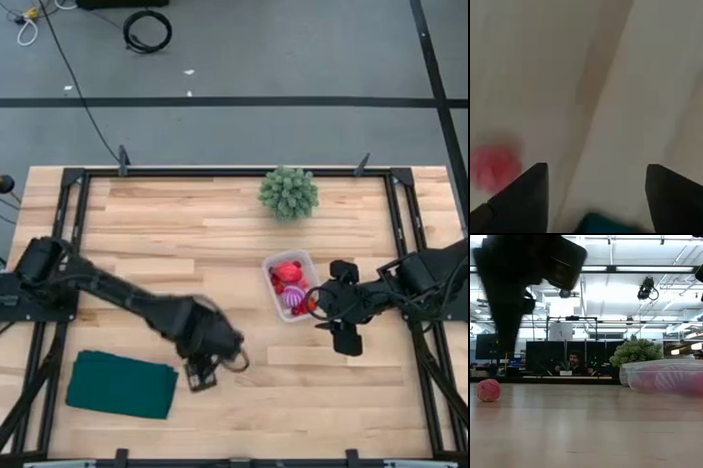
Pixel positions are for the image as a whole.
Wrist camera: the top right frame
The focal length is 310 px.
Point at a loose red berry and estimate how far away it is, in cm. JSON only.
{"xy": [491, 166], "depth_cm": 16.6}
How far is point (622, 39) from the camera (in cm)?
15.5
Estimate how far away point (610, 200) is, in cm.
18.5
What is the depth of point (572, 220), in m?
0.185
